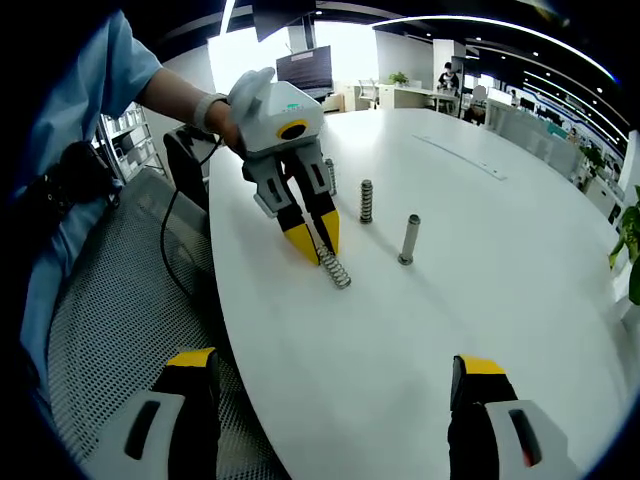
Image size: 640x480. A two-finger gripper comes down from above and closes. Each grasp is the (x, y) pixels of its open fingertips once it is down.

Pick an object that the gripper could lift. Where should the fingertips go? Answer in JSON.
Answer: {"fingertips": [[401, 249], [420, 235]]}

